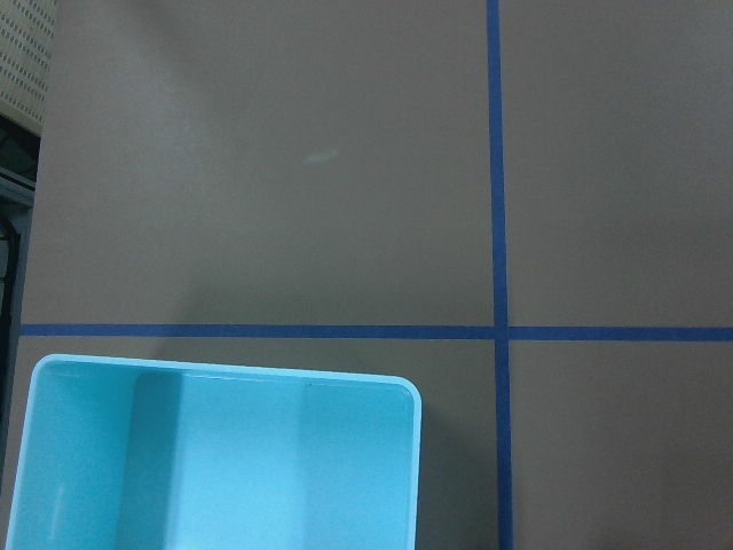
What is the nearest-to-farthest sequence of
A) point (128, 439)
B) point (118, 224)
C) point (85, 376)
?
1. point (85, 376)
2. point (128, 439)
3. point (118, 224)

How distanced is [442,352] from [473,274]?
0.212 ft

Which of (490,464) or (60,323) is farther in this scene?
(60,323)

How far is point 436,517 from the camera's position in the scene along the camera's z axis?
0.387 meters

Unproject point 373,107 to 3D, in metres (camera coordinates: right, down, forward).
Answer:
(0.006, -0.141, 0.441)

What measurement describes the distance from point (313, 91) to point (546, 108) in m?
0.192

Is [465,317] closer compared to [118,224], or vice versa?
[465,317]

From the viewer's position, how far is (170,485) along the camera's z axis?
0.412m

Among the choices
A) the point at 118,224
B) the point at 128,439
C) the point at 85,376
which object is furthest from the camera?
the point at 118,224

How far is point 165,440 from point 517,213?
328 millimetres

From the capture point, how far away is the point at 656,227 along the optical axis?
39.8cm

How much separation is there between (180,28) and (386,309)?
0.315 m

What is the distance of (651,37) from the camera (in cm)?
42.1

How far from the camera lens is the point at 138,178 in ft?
1.507

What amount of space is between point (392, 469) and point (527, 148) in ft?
0.878

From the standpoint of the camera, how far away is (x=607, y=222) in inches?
15.86

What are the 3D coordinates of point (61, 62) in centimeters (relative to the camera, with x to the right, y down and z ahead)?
(-28.1, -19.8, 48.7)

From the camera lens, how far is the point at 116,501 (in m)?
0.411

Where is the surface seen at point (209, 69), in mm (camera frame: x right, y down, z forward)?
(-138, -183, 467)

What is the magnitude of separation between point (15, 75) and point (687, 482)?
126.6 centimetres

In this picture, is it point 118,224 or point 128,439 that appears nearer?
point 128,439

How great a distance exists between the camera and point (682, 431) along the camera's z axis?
1.230 feet

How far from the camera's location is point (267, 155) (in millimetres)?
447
